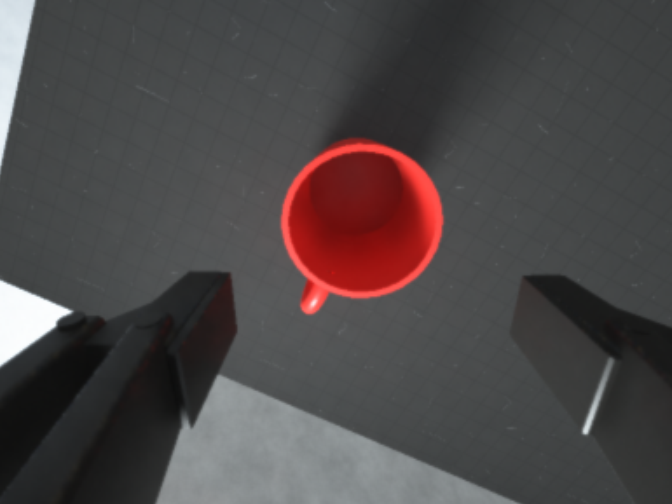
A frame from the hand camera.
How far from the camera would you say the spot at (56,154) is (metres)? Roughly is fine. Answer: I'd estimate 0.24 m.
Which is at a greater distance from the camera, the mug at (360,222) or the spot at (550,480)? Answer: The spot at (550,480) is deeper.
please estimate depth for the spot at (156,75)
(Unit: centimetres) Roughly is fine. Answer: That's 22 cm.
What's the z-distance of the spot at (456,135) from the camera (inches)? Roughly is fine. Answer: About 9 in.
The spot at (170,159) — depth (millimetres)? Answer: Close to 237 mm.
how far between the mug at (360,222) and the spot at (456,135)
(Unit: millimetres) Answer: Close to 95 mm.
